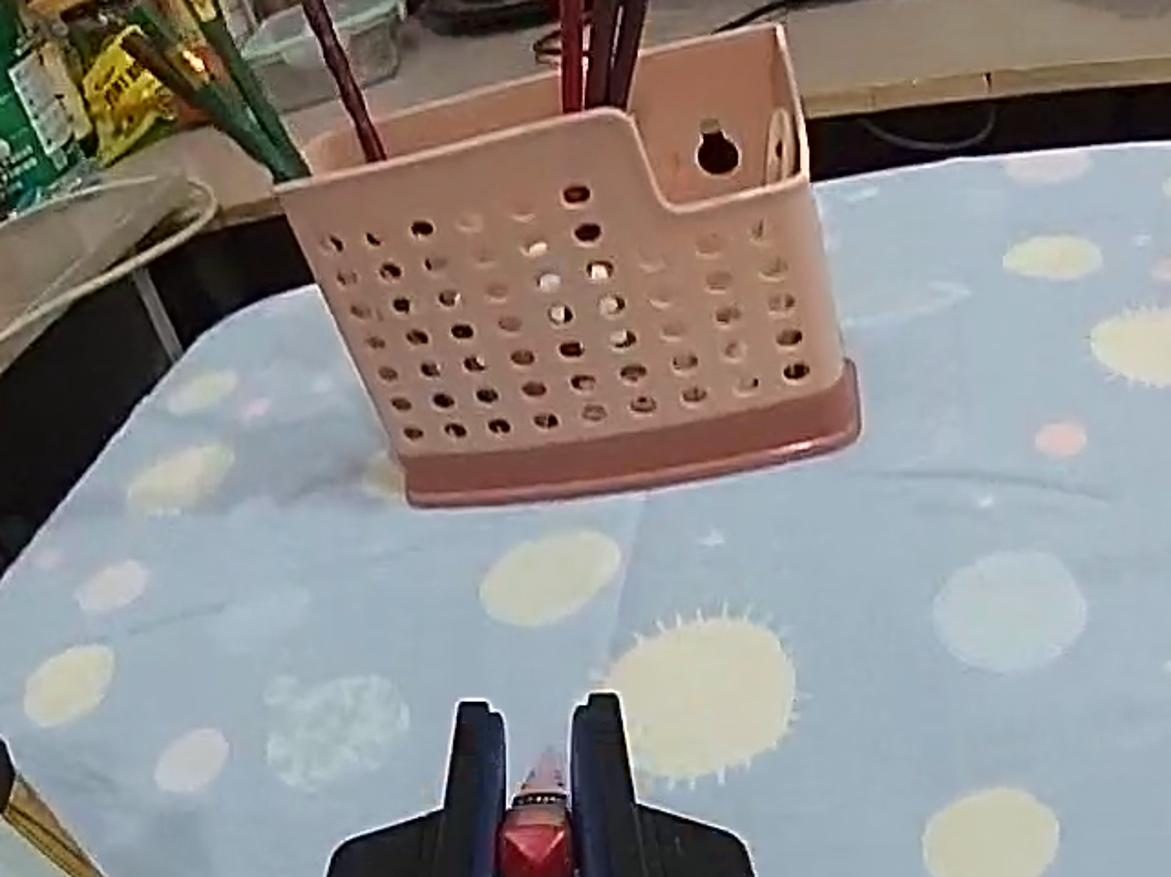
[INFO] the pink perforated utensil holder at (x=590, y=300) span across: 18.1 cm
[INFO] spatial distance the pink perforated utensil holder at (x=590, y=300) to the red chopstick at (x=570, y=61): 8.6 cm
